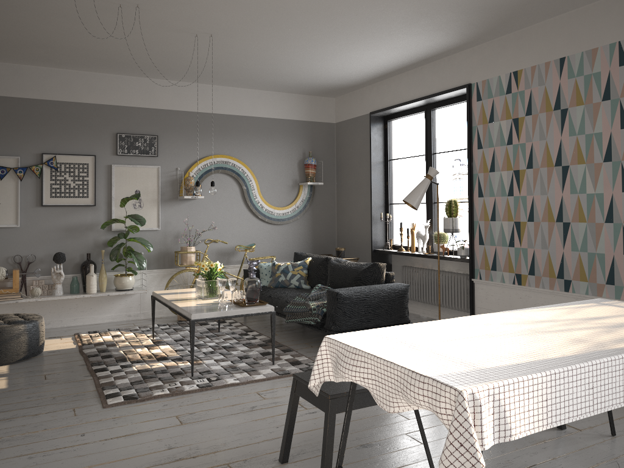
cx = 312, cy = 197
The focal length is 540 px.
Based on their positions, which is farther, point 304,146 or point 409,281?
point 304,146

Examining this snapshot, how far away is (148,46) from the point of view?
549 centimetres

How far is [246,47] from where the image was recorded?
5.56 meters

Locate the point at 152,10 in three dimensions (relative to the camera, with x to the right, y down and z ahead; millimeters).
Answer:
(-1339, -1562, 4514)

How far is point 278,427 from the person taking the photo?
128 inches

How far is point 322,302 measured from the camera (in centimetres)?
509

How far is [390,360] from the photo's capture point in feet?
6.15

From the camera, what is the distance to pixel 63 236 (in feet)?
20.6

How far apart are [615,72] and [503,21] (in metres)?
1.07

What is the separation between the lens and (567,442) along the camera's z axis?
3.02 metres

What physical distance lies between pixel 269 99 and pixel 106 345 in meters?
3.91

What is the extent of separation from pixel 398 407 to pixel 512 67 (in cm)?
418

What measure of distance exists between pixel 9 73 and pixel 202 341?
146 inches

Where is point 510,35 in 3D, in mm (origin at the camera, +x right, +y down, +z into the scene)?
(1910, -1550, 5175)

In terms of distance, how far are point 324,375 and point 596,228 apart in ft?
10.4

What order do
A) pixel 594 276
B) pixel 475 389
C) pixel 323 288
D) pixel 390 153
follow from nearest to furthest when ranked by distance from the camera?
1. pixel 475 389
2. pixel 594 276
3. pixel 323 288
4. pixel 390 153

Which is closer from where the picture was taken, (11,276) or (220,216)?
(11,276)

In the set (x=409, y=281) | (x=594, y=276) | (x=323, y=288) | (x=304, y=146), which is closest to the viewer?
(x=594, y=276)

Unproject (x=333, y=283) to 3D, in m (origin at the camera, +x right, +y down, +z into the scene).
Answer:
(0.23, 0.93, 5.80)

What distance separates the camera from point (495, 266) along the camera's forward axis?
5329 millimetres

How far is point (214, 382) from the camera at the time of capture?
406cm

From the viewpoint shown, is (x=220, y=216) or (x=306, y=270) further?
(x=220, y=216)

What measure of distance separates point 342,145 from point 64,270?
4.03 meters
